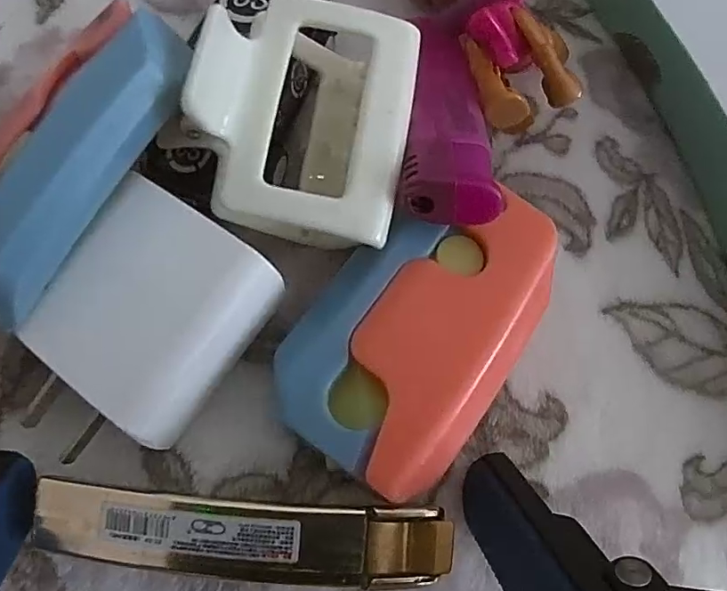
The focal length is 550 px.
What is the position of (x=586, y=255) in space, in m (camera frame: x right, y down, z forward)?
(0.061, -0.010, 0.140)

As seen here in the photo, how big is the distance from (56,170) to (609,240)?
0.136 metres

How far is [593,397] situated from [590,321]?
19 mm

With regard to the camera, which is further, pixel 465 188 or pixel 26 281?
pixel 465 188

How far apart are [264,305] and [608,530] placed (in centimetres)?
10.0

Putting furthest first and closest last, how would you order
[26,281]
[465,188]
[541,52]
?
[541,52] > [465,188] > [26,281]

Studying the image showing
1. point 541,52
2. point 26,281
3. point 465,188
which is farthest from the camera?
point 541,52

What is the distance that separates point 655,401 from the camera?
13.0 cm

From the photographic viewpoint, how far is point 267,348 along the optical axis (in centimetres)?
12.0

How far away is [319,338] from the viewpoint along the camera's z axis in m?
0.105

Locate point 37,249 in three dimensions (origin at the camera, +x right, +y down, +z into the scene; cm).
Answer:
(-5.5, -0.8, 8.1)

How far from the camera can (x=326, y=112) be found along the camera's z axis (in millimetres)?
109

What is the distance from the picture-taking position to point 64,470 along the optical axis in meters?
0.105

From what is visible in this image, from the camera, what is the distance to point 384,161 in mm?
106

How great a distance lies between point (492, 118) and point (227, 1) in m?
0.072

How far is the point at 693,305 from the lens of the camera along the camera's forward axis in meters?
0.141

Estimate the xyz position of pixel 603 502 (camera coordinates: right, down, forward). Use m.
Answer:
(0.062, 0.050, 0.120)

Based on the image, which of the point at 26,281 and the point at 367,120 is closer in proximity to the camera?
the point at 26,281

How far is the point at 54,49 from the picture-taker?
0.141 metres

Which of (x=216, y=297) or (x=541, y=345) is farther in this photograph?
(x=541, y=345)

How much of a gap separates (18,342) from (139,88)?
0.235 feet

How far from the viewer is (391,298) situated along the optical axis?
10.8cm

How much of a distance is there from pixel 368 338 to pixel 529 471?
0.173ft
